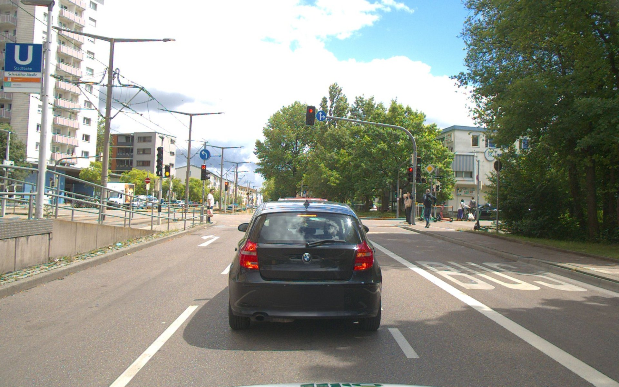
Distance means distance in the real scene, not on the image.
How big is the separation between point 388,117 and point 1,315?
54.6 meters

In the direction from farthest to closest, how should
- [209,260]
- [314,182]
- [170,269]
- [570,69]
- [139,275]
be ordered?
[314,182]
[570,69]
[209,260]
[170,269]
[139,275]

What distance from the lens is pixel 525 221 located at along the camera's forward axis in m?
20.4

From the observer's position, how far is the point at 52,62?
10024 millimetres

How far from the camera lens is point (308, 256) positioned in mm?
5250

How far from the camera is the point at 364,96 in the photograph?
235ft

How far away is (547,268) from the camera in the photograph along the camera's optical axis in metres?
11.8

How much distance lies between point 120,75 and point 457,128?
144 ft

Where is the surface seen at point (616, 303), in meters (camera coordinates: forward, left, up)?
(7.76, -4.51, -1.61)

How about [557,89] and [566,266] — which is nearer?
[566,266]

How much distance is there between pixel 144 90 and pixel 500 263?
22614 millimetres

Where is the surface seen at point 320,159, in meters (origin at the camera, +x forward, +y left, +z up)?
(72.49, -0.89, 4.16)

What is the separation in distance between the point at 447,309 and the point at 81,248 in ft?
26.7

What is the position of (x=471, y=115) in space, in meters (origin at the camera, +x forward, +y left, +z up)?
(23.26, -7.01, 3.17)

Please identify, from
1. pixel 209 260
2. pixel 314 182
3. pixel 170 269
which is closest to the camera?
pixel 170 269

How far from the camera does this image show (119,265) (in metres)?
10.9

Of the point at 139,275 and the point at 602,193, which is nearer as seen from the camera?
the point at 139,275

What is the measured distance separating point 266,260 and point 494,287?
531cm

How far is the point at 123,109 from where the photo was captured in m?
28.6

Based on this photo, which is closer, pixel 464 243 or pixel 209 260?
pixel 209 260

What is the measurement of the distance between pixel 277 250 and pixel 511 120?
10.7 meters

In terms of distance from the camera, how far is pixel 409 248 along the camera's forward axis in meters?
16.0

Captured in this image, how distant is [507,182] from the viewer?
893 inches
